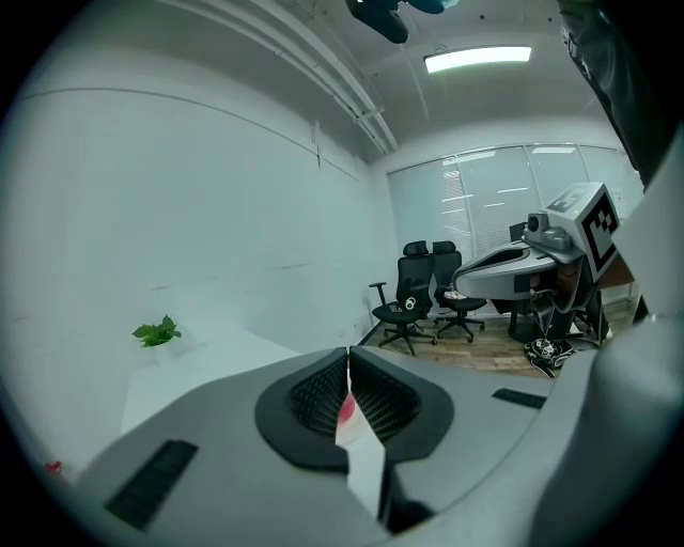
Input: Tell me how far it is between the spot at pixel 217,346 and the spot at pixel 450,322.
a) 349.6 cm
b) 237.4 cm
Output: b
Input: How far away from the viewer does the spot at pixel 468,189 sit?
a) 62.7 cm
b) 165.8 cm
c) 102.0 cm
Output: b
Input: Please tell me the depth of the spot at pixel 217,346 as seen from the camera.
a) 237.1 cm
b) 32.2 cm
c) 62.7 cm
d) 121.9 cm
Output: c
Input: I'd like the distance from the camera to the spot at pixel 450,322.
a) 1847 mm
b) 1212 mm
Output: a
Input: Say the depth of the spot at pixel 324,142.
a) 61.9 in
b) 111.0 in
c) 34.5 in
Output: a
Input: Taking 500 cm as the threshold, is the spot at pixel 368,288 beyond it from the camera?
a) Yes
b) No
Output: b
